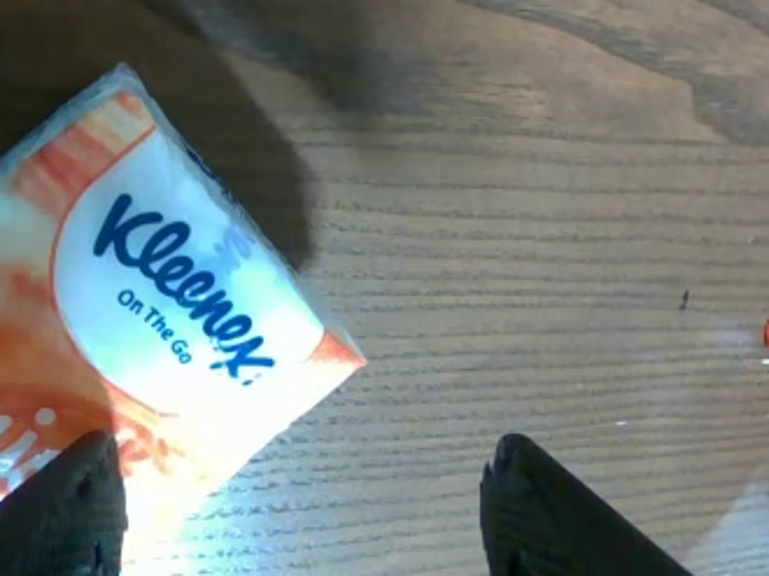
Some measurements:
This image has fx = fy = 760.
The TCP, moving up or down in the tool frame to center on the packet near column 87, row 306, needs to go 2 centimetres up.
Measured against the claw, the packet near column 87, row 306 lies left.
